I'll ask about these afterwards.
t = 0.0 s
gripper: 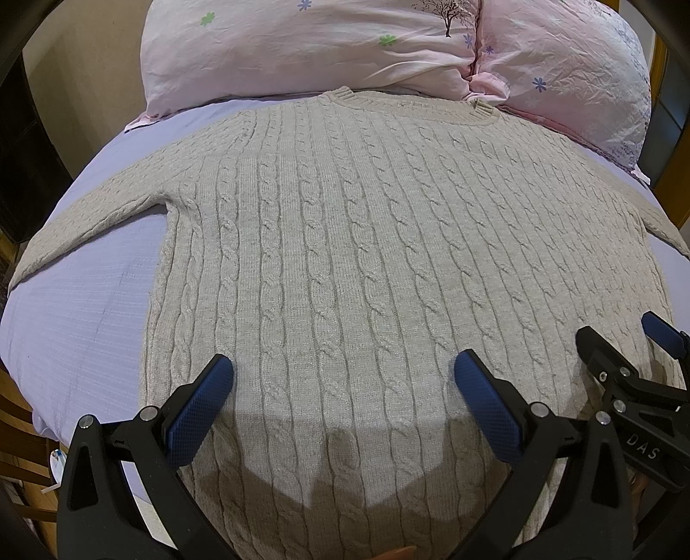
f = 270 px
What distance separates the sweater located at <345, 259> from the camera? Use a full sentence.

In camera coordinates, the sweater located at <345, 259> has a depth of 140 millimetres.

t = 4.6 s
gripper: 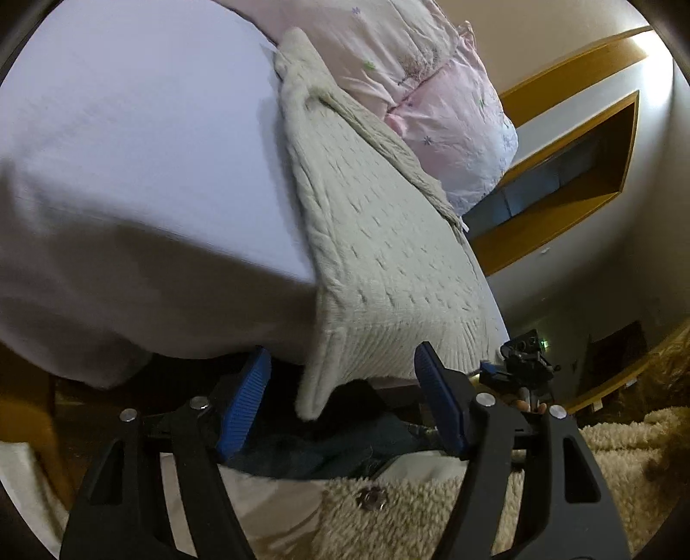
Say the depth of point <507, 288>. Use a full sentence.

The camera is separated from point <507, 288> by 2235 millimetres.

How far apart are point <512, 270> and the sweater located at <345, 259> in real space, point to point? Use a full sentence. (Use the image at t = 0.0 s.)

The distance of point <512, 270> from the sweater located at <345, 259> is about 100 millimetres.

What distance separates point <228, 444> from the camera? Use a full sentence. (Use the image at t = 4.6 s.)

Along the camera's viewing axis, point <228, 444> is 63 millimetres out.

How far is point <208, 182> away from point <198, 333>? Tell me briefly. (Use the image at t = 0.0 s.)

Straight-line distance, point <208, 182> to point <198, 333>: 113 millimetres.

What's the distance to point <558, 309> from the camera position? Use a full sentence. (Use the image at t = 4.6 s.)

The scene depth at point <558, 309> is 2760 millimetres.

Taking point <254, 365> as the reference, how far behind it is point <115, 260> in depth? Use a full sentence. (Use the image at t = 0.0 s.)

Subtracting the depth of point <254, 365> from that of point <115, 260> gives 44 millimetres.

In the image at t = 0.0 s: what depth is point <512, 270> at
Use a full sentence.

Point <512, 270> sits 136 millimetres from the camera.

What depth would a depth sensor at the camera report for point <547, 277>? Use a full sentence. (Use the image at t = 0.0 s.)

Relative to the camera, point <547, 277> sits at a depth of 133 millimetres.

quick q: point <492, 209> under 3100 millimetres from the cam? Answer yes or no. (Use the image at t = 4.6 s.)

yes

